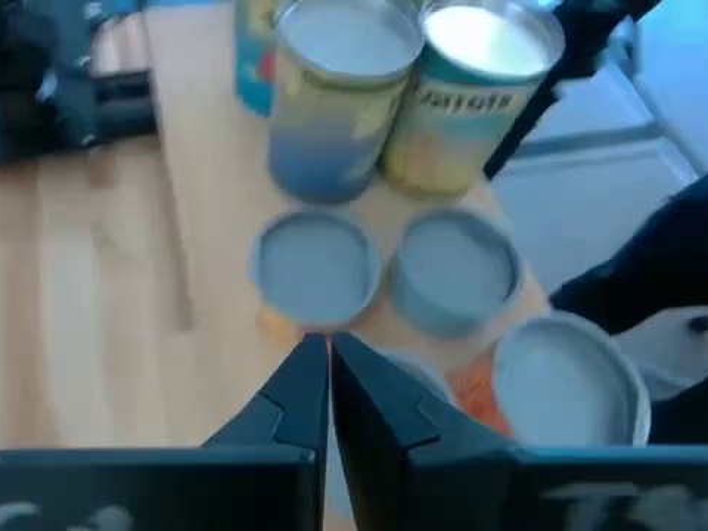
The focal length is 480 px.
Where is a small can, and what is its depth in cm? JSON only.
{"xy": [348, 42], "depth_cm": 20.7}
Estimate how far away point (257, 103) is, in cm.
30.2
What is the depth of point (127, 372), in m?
0.378
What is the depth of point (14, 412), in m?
0.358
